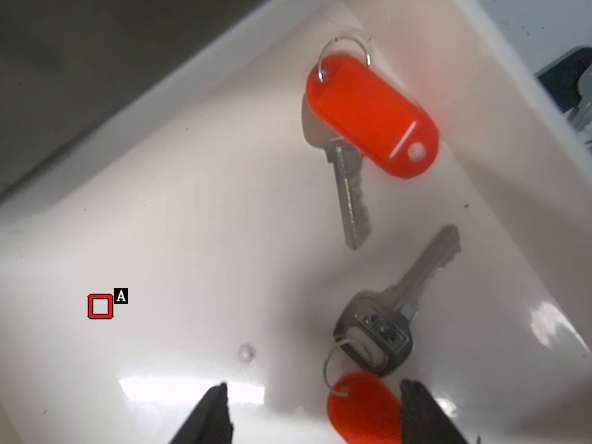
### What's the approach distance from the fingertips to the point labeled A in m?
0.04

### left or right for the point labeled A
left

